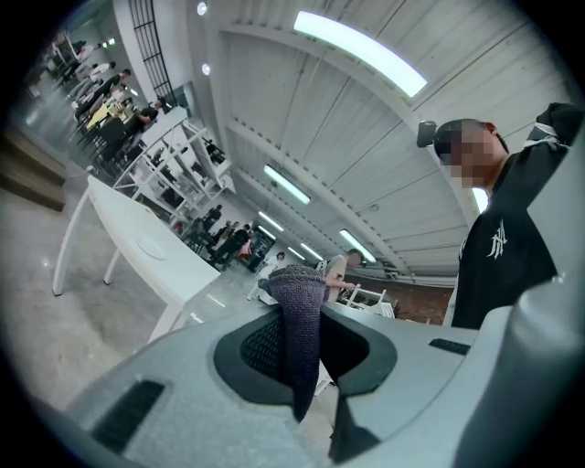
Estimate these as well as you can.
Operator: Could you tell me how far apart the point at (260, 136) and the point at (398, 128) really are (m)? Leave out the unit.
Robot: 2.64
Operator: For this photo, is the point at (398, 128) or the point at (260, 136) closer to the camera?
Robot: point at (398, 128)
Operator: does the point at (355, 228) sit closer to the lens than the point at (324, 134) does
Yes or no?
Robot: no
Operator: If I'm looking through this camera, how far away is the point at (335, 196) (m)? Leave out the unit.
Robot: 2.89
Operator: Tell me the distance between the camera and the point at (271, 114). Measure in m. Leave out the unit.
Robot: 2.01
Operator: Say the depth of the point at (331, 166). Measure in m. Leave out the unit.
Robot: 2.35
